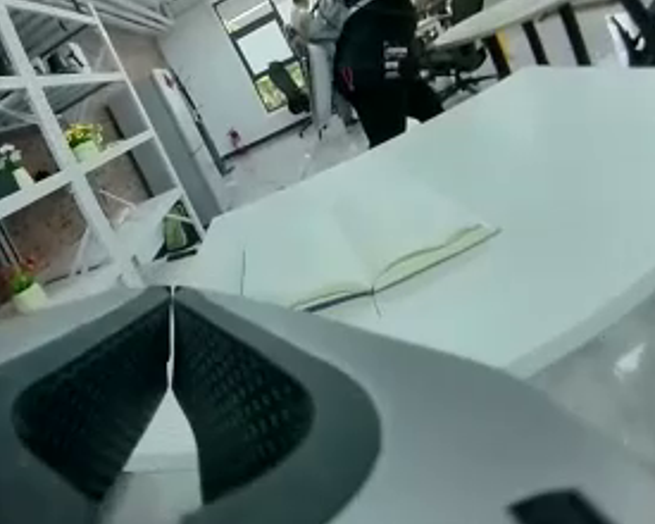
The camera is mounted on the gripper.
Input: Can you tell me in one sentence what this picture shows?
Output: A tilted view from behind a grey and black gripper shows an open notebook on a white table in a bright room with shelves of potted flowers and a window in the background.
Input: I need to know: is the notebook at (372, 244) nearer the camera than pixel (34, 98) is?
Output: yes
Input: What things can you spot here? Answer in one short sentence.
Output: I can see an open notebook, white tables, white shelves with potted flowers, a window, office chairs and the gripper's jaws.
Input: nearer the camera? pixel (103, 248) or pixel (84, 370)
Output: pixel (84, 370)
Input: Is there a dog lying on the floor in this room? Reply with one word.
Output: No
